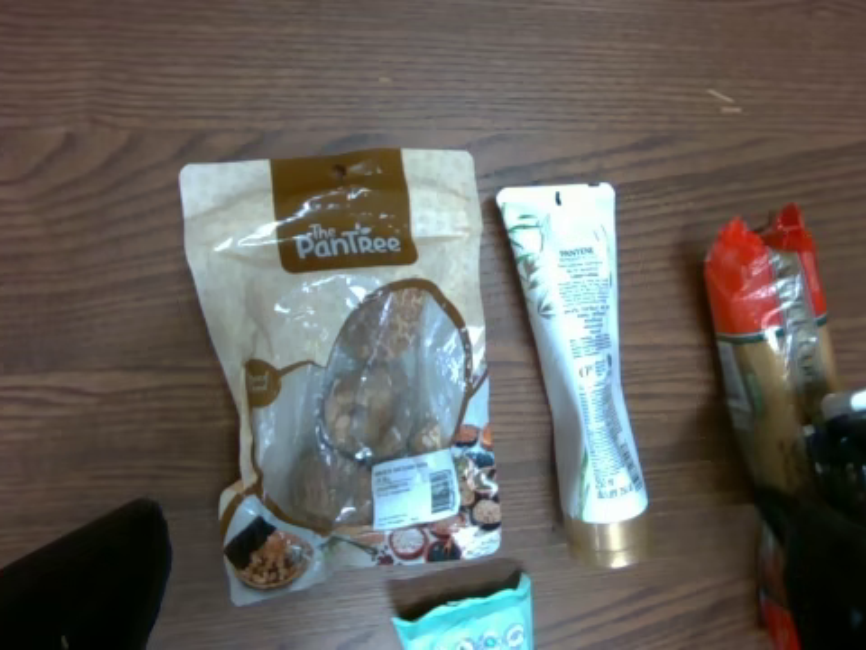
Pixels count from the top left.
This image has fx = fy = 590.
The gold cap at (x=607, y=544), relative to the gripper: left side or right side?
For the gold cap at (x=607, y=544), it's right.

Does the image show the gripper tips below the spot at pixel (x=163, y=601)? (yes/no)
No.

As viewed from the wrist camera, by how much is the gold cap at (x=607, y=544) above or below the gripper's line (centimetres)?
Offset is 16.8 centimetres down.

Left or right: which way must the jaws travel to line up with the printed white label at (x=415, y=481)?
Left for the printed white label at (x=415, y=481).

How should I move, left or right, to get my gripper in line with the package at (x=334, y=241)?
The package at (x=334, y=241)? left.

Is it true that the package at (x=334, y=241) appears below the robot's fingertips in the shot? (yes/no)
No.

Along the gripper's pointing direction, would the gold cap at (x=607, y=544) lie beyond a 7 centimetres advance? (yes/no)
Yes.

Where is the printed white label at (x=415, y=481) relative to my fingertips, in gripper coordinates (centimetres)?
You'd move 2.8 centimetres left, 14.1 centimetres down and 17.5 centimetres forward.

